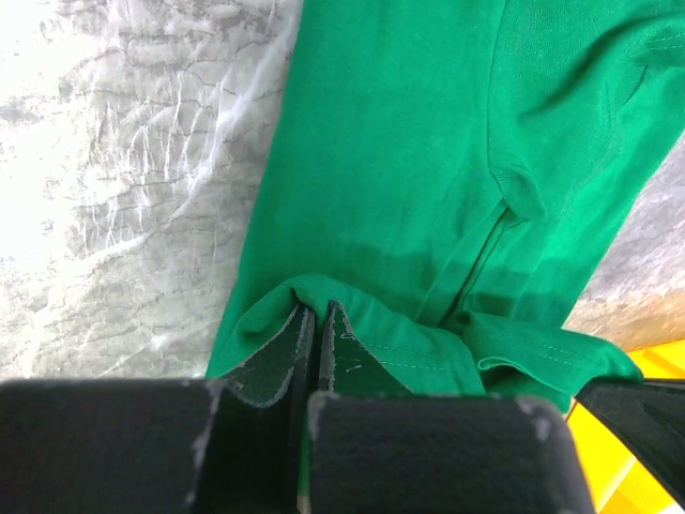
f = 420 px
Using depth, how far is point (165, 56) from point (84, 386)? Give it in cm. 12.3
I want to know how far point (208, 24) is from the camera. Give it in cm. 12.8
Point (84, 386) further away than point (485, 191)? No
